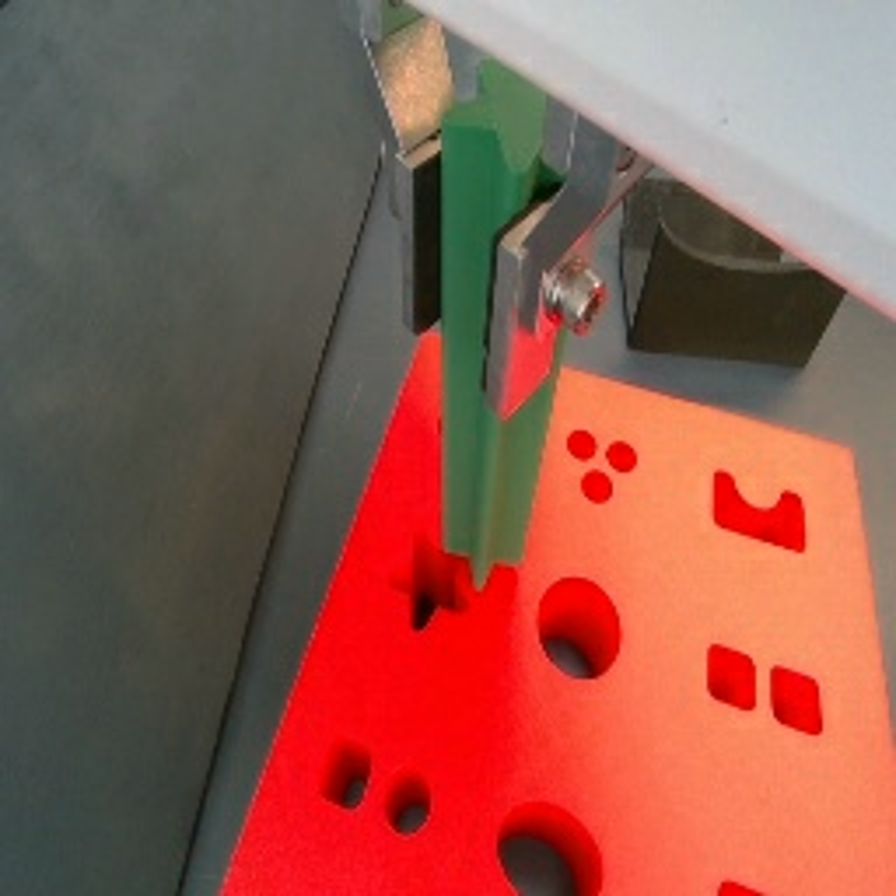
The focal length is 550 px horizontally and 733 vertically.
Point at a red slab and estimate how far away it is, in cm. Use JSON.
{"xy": [708, 572], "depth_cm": 24.4}
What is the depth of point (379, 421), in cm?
35.2
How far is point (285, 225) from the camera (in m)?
0.37
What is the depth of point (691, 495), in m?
0.26
